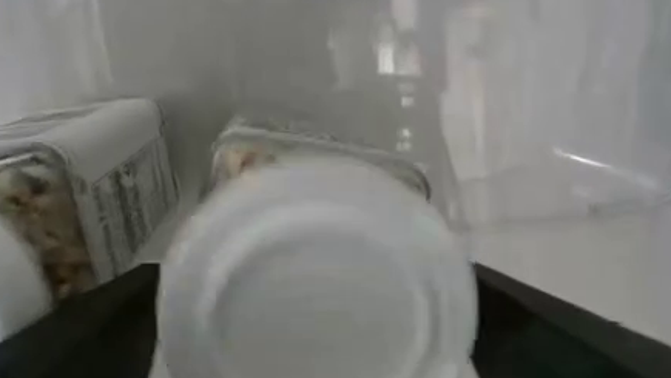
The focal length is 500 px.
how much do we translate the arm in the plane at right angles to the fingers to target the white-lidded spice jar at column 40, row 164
Correction is 4.9 centimetres left and 3.2 centimetres up.
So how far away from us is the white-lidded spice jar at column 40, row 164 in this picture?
Somewhere near 8.6 centimetres.
